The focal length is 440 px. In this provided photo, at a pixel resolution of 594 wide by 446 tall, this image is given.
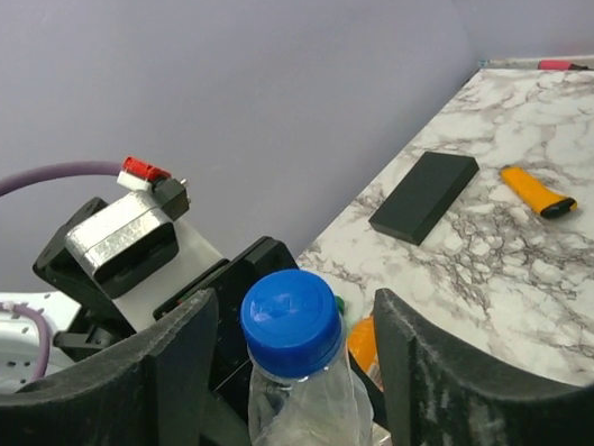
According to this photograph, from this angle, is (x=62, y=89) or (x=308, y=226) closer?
(x=62, y=89)

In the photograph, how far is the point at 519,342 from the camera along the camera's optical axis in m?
0.452

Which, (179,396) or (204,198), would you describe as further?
(204,198)

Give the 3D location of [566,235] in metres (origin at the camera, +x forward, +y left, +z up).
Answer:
(0.501, -0.316, -0.014)

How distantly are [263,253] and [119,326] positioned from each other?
149mm

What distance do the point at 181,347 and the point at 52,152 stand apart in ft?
2.048

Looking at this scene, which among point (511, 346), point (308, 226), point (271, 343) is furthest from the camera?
point (308, 226)

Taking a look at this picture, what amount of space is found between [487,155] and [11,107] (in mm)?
677

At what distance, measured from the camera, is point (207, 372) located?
0.411 feet

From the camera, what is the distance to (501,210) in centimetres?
58.5

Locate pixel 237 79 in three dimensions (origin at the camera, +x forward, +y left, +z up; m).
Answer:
(0.708, 0.093, 0.227)

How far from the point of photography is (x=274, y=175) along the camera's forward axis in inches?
30.78

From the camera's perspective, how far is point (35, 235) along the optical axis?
647 millimetres

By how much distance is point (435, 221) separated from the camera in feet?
2.101

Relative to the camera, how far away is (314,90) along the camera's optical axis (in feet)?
2.520

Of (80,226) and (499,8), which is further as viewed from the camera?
(499,8)

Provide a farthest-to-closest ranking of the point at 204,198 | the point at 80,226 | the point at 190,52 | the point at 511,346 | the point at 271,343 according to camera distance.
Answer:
the point at 204,198, the point at 190,52, the point at 511,346, the point at 80,226, the point at 271,343

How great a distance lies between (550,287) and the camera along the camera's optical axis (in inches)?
18.55

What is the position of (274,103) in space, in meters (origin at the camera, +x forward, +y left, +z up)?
(0.746, 0.037, 0.198)

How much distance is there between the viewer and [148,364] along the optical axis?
3.41 inches

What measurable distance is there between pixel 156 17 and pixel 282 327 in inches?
24.47

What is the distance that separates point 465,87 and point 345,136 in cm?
25.5

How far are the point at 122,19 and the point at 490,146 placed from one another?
0.568 meters
